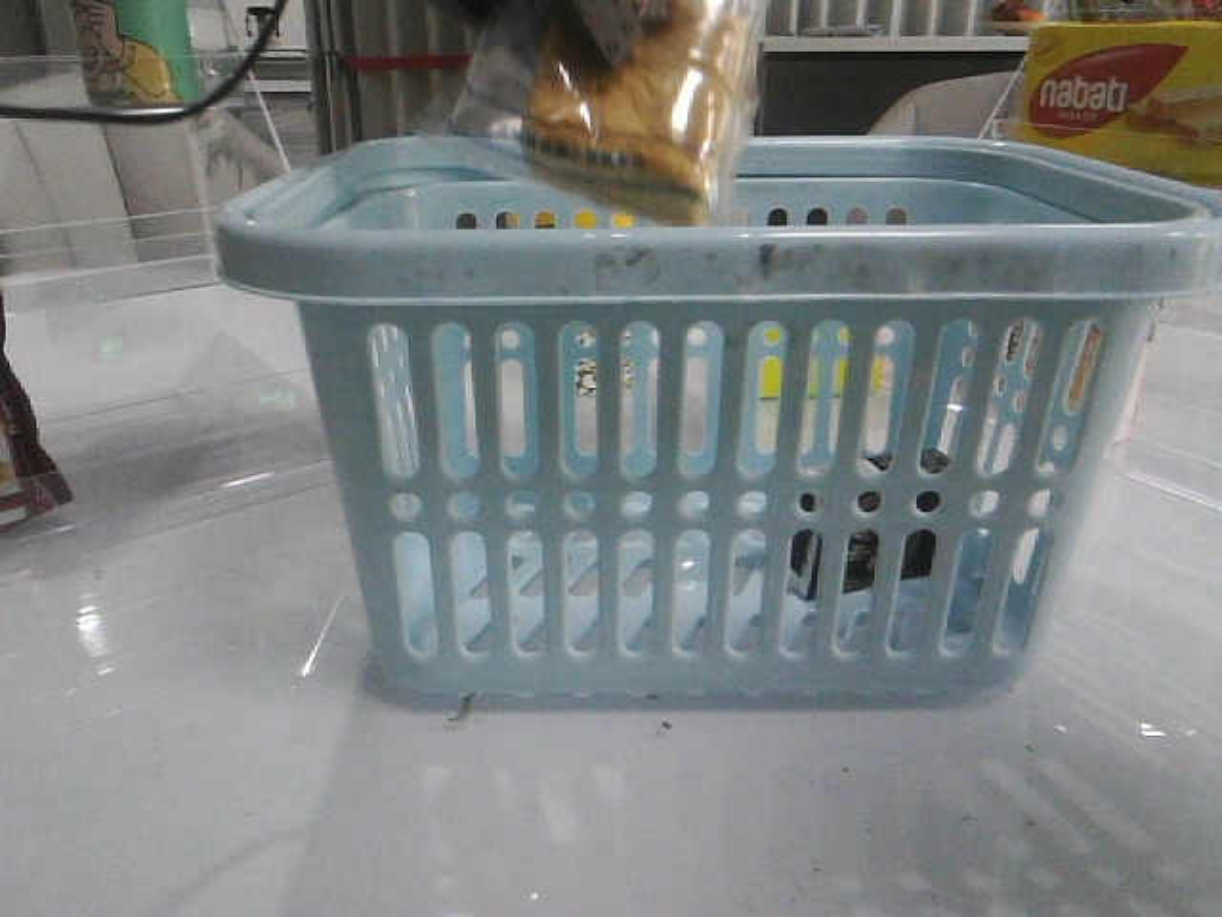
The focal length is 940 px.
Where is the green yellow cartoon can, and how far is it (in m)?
(132, 54), 0.571 m
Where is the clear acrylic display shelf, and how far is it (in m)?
(1154, 121), 0.584 m
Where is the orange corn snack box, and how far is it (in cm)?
(1081, 379), 29.3 cm
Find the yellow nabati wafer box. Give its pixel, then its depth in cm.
(1142, 92), 58.6 cm
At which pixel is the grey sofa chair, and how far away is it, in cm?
(967, 106), 162.5 cm
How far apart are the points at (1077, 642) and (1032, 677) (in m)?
0.04
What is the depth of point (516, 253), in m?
0.25
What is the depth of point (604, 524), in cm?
31.4
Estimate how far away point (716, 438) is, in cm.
29.8
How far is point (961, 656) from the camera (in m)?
0.34
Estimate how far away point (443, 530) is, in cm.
31.4
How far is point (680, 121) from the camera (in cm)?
33.8
